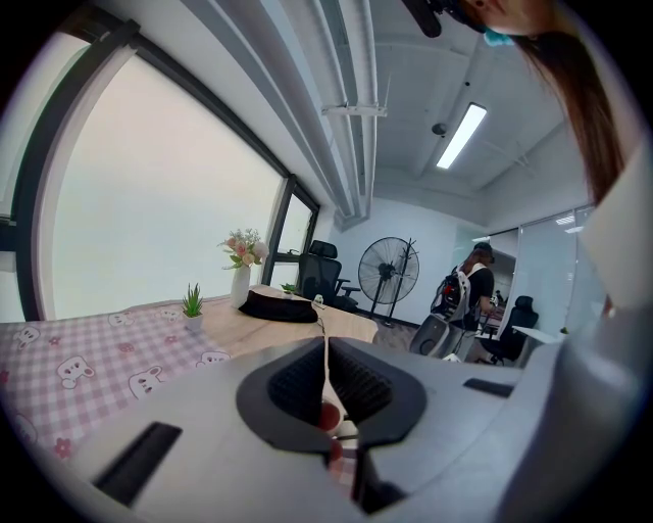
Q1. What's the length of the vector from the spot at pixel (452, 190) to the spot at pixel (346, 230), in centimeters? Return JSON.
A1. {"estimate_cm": 260.5}

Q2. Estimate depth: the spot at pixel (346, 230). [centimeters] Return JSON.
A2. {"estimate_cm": 320.6}

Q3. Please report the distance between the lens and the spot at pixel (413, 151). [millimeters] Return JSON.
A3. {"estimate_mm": 2320}

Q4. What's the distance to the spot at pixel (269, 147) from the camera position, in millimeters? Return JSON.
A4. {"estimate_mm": 1056}

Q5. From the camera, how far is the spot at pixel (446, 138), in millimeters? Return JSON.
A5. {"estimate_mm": 1714}

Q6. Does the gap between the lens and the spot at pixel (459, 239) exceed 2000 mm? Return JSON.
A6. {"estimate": true}

